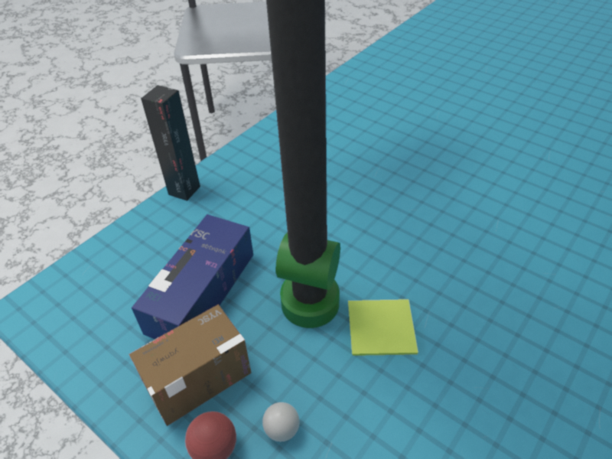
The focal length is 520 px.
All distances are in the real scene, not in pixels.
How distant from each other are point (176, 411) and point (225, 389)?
0.067 m

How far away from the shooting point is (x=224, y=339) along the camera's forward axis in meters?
0.618

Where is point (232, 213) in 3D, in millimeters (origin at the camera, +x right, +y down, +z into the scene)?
(-124, -27, 884)

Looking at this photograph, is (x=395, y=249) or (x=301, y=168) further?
(x=395, y=249)

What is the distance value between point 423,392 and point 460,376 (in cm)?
5.4

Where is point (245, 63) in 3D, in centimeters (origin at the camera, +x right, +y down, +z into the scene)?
(-29.8, -82.3, 258.9)

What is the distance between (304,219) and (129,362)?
31.4cm

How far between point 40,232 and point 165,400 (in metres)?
1.426

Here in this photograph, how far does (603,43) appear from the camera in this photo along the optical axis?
1.272 metres

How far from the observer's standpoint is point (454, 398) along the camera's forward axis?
64.1cm

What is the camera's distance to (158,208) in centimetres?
89.9

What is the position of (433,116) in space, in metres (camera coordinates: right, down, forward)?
(0.262, -0.232, 1.072)

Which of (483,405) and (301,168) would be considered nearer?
(301,168)

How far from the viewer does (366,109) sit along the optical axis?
1099mm

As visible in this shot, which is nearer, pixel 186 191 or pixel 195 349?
pixel 195 349

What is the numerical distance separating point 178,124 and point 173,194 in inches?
5.65

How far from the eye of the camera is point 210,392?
2.099 feet

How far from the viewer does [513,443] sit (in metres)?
0.601

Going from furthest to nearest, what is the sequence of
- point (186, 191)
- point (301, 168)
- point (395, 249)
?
point (186, 191), point (395, 249), point (301, 168)

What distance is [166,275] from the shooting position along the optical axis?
2.325ft

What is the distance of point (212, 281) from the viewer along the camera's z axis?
705 mm

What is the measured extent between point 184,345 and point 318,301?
18.8 centimetres

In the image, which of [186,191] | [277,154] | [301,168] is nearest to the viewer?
[301,168]
